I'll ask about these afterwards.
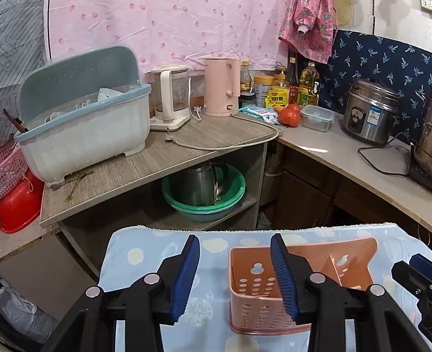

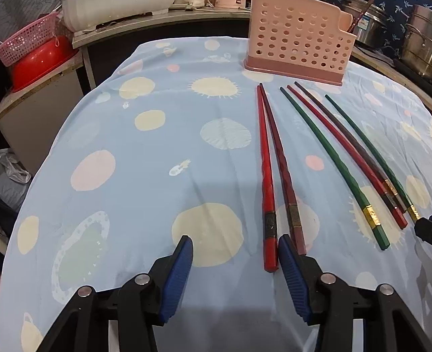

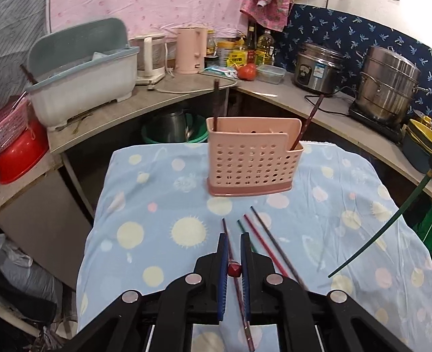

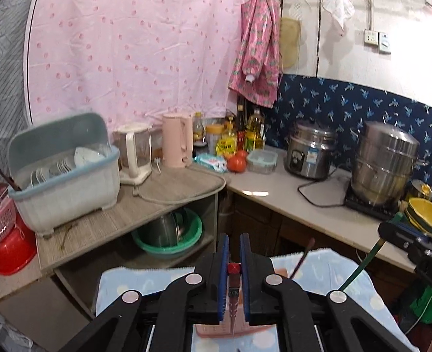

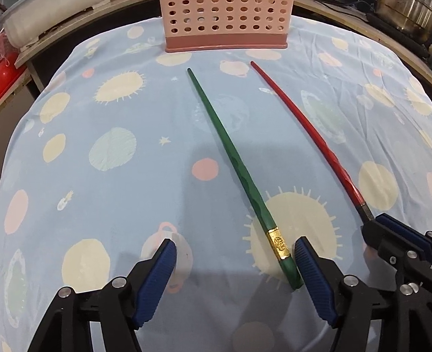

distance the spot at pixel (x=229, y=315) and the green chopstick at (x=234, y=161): 10.3 cm.
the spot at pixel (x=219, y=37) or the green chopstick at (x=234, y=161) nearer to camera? The green chopstick at (x=234, y=161).
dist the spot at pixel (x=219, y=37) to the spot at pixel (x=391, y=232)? 29.6 cm.
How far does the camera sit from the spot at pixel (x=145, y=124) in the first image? 54.3 cm.
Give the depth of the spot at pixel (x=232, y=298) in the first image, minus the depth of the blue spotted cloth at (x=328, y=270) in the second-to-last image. -28.8 cm.
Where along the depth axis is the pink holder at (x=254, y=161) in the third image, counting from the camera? 37.5 cm.
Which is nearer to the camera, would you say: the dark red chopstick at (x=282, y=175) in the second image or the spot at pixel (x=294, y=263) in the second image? The spot at pixel (x=294, y=263) in the second image.
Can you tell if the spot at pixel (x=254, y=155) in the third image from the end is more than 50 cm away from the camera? No.
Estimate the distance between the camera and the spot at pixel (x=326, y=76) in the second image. 30.1 cm.
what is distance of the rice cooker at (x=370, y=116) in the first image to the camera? 64.0 cm.
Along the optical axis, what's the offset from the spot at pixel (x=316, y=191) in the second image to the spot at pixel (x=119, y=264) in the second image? -4.3 cm.
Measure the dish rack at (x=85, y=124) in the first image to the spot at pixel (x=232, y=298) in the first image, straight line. 48.2 cm.
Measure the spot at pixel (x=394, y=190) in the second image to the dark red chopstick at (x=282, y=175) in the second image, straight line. 12.5 cm.
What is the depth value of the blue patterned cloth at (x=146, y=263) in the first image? 33.6 cm.
